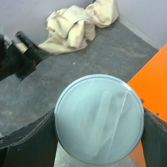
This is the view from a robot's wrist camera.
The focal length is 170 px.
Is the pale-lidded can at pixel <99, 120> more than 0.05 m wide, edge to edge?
yes
